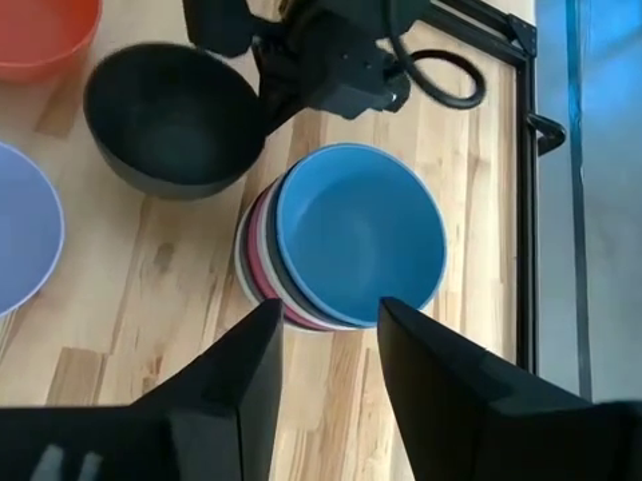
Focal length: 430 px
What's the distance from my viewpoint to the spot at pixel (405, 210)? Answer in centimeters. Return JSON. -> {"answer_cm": 38.8}
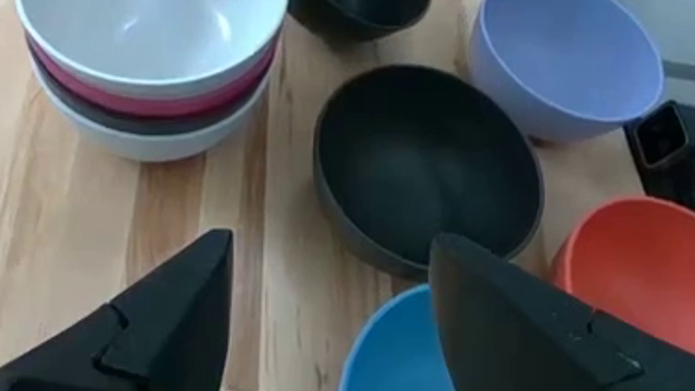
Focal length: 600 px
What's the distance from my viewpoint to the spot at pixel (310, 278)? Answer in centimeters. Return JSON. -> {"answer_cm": 40.2}
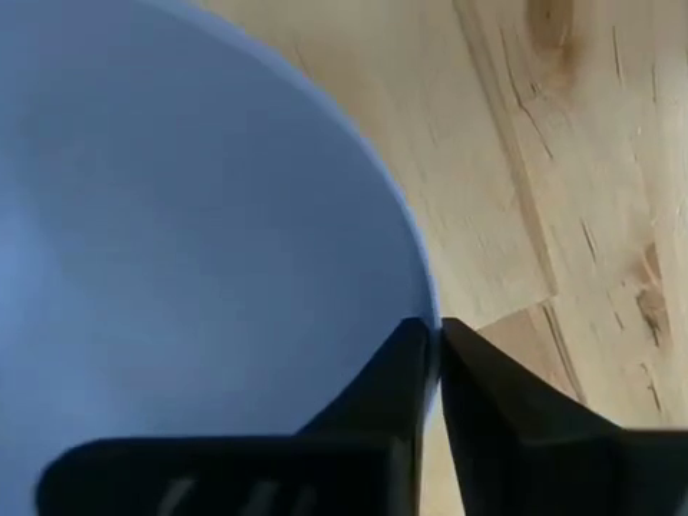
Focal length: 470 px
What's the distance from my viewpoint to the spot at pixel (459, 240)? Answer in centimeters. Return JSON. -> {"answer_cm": 17.0}
